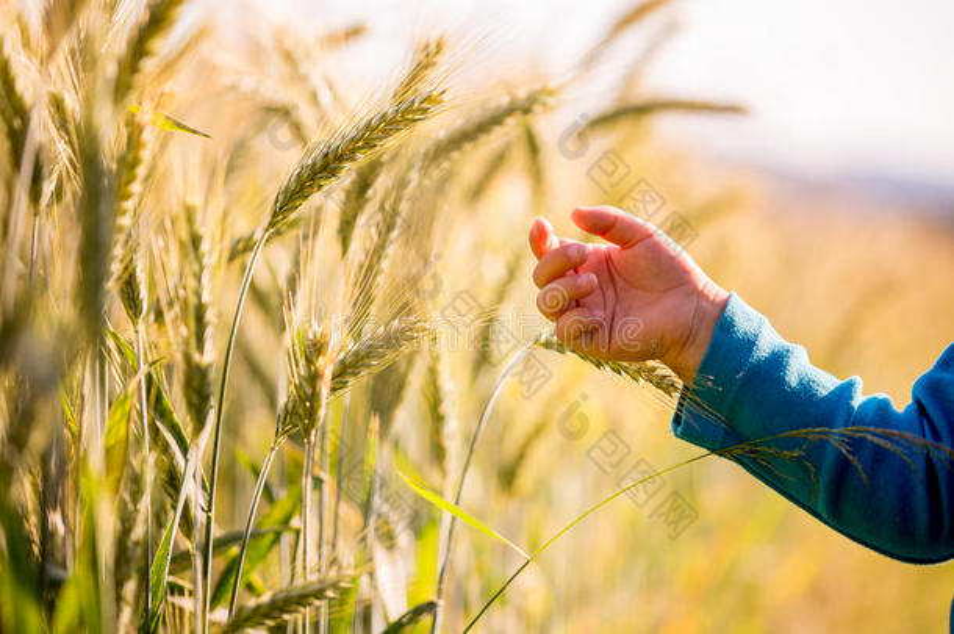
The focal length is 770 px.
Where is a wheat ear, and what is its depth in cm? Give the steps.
Pixel: (347, 154)
Edge pixels: (266, 224), (440, 93)
Size in the image = √((440 - 266)² + (224 - 93)²) = 218 px
Actual size ≈ 10.0 cm
Depth = focal length × actual size / size in the image = 770 × 10.0 / 218 = 35.3 cm
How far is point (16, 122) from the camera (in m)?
0.298
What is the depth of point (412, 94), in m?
0.371
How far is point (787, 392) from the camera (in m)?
0.454
